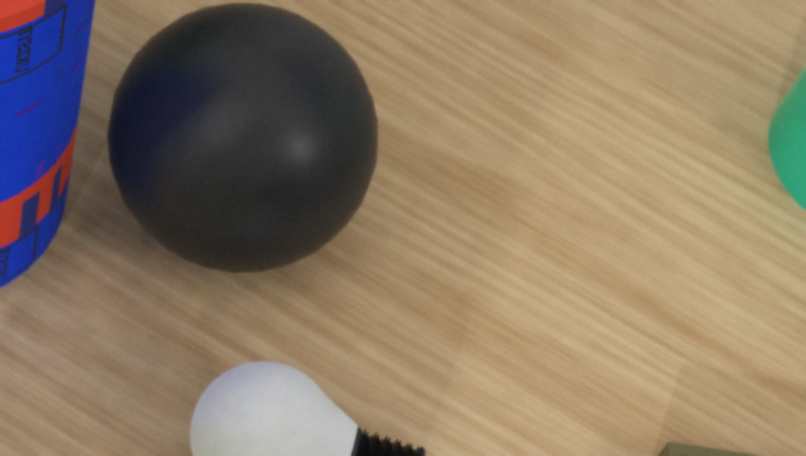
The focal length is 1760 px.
Find the depth of the ball at x=242, y=137. Report lengths in meters. Leave out the unit. -> 0.402
How far into the scene is point x=778, y=401, counting from the camera, in meters? Leave out the unit. -> 0.470
Who is nearer to the camera, point x=230, y=244 or point x=736, y=33? -> point x=230, y=244
Range to point x=252, y=428, in meters? Leave out the unit. -> 0.392
How far from the camera would you say point x=791, y=180 is, in meters? Leave out the unit. -> 0.511
Estimate the distance from the camera to point x=440, y=245. Report lengths in meters. Leave out the unit. -> 0.473
How far from the camera would you say point x=759, y=169 is, in meters? Leave out the unit. -> 0.516
